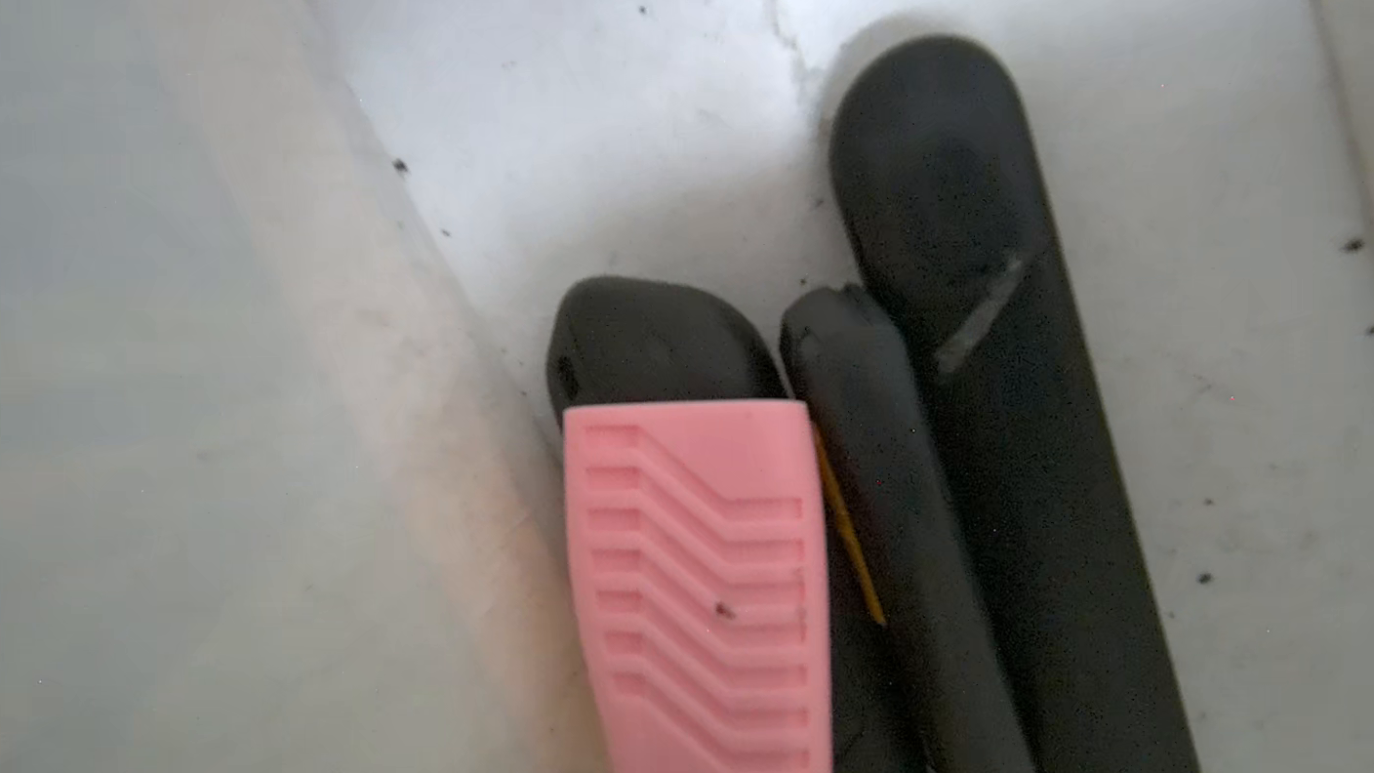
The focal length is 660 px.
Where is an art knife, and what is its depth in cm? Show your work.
Location: (909, 594)
Opposite edges: (886, 625), (979, 592)
Size in pixels = √((979 − 886)² + (625 − 592)²) = 99 px
Real size ≈ 1.6 cm
Depth = focal length × real size / size in pixels = 660 × 1.6 / 99 = 10.7 cm
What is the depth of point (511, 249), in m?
0.122
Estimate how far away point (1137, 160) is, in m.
0.119
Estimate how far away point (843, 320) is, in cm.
10.6
